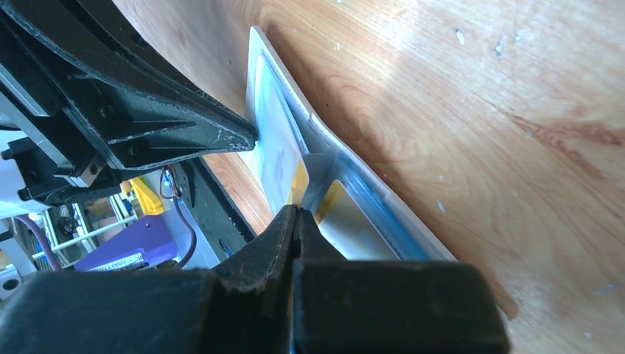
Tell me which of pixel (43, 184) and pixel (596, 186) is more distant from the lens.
pixel (43, 184)
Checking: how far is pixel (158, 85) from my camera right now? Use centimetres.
16.1 centimetres
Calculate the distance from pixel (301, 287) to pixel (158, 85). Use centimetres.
16.1 centimetres
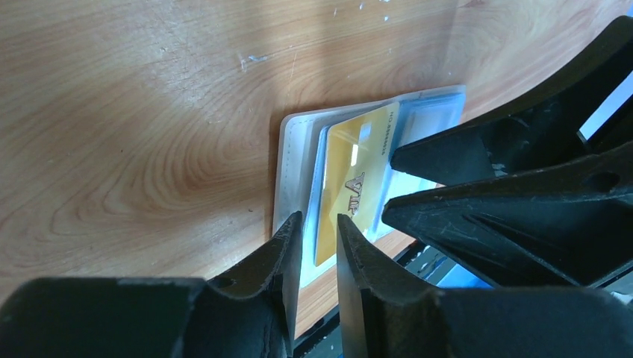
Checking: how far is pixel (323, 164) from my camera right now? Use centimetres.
14.8 centimetres
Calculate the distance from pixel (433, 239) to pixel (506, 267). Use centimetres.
3.4 centimetres
